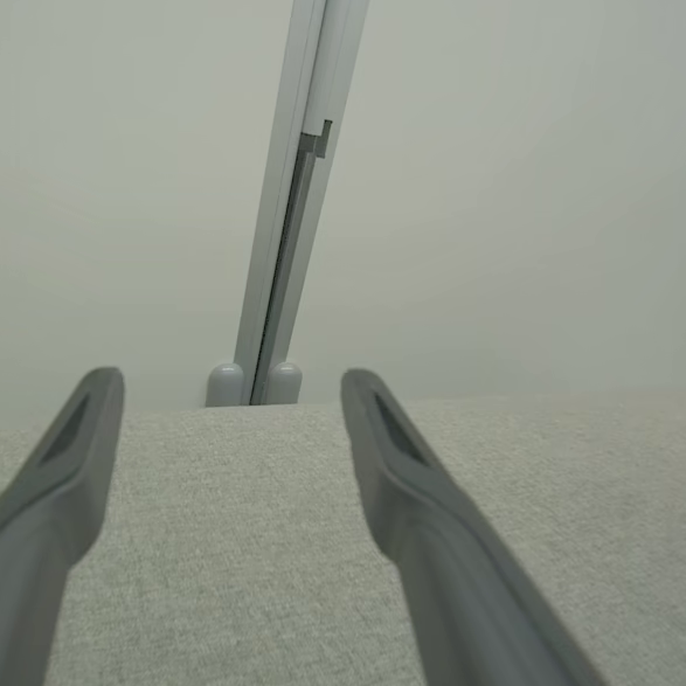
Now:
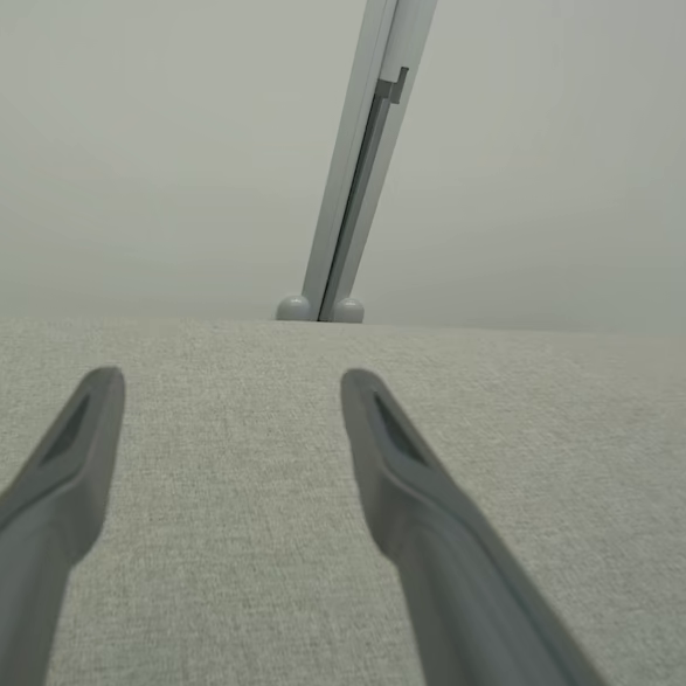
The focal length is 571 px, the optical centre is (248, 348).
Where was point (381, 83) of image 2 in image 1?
[305, 136]
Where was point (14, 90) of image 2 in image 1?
out of view
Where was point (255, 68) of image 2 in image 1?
[168, 122]
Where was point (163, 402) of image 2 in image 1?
hidden
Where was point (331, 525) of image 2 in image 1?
out of view
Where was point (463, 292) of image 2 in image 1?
[403, 349]
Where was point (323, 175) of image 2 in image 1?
[249, 235]
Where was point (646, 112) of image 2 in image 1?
[570, 161]
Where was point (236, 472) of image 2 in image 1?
[154, 672]
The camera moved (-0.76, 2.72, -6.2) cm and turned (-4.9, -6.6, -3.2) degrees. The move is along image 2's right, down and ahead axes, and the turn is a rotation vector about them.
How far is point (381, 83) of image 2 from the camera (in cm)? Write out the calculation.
Same point in image 1: (305, 136)
Lens distortion: small
Corrected for the turn = (305, 136) rotated by (4.9, 6.6, 3.2) degrees = (390, 79)
Disparity in x = 390 - 381 = 9 px, too small to triangulate
Depth by eye ~ 57.6 cm
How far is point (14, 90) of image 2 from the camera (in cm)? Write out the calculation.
Same point in image 1: out of view, so can't triangulate
Depth by eye ~ 51.1 cm
